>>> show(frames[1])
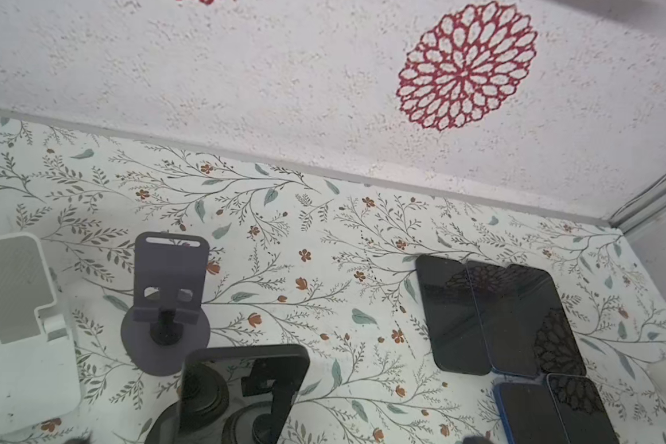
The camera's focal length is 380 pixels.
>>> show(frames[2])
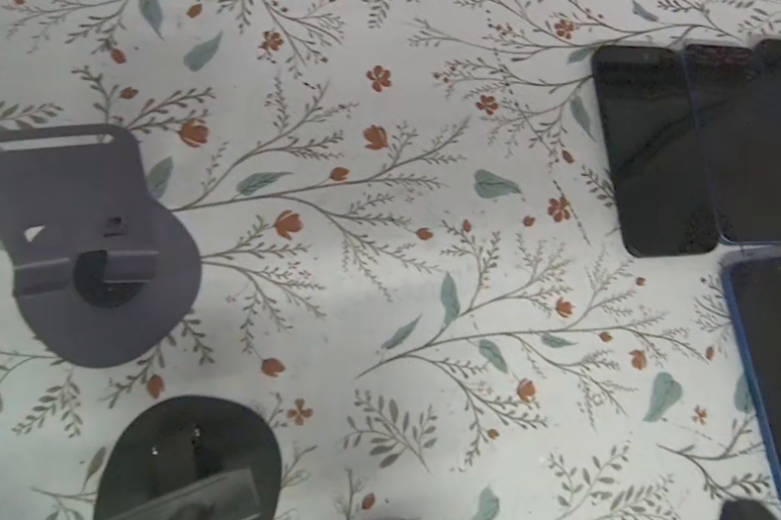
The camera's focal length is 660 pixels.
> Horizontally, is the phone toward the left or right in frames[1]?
Right
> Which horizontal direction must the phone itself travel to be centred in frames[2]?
Left
